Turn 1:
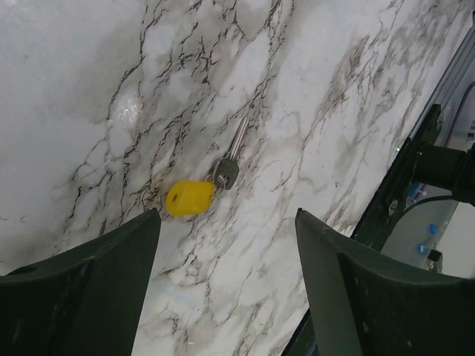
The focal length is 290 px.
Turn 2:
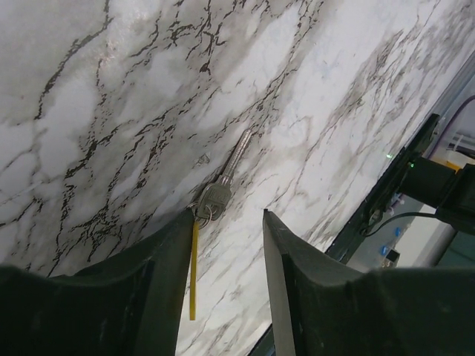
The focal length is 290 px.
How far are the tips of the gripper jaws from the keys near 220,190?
About 1.7 cm
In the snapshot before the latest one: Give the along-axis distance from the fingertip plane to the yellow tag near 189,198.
About 2.4 cm
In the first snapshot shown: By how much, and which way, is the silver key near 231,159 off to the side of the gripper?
Right by 0.1 cm
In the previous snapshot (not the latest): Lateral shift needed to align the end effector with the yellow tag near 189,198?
Left by 2.4 cm
